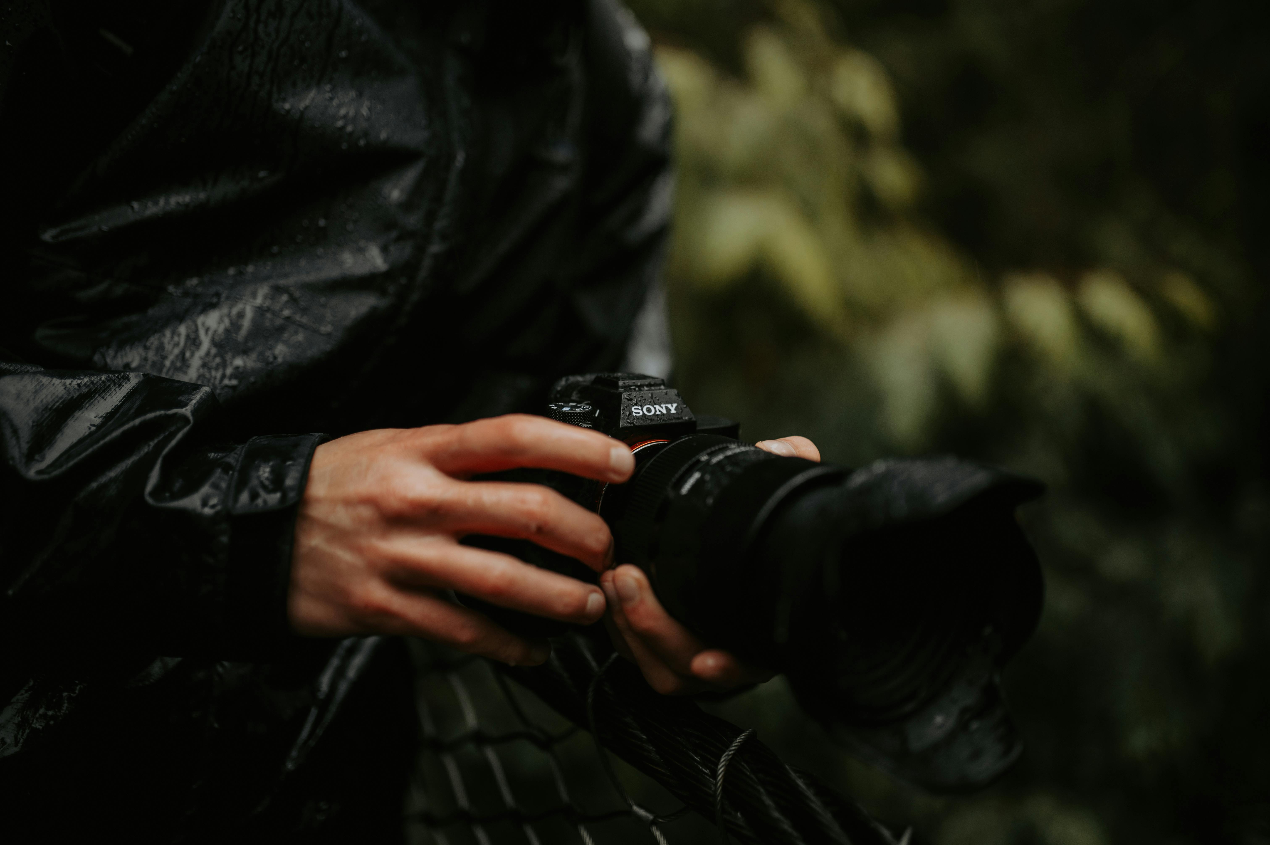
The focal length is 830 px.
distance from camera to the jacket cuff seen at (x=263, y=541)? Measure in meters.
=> 0.329m
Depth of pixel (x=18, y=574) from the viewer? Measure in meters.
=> 0.324m
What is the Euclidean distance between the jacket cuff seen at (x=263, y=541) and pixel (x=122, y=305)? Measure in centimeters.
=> 18.0cm
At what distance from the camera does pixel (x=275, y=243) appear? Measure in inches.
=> 18.2in
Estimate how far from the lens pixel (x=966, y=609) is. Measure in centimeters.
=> 33.6cm
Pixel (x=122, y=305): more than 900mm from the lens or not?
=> no
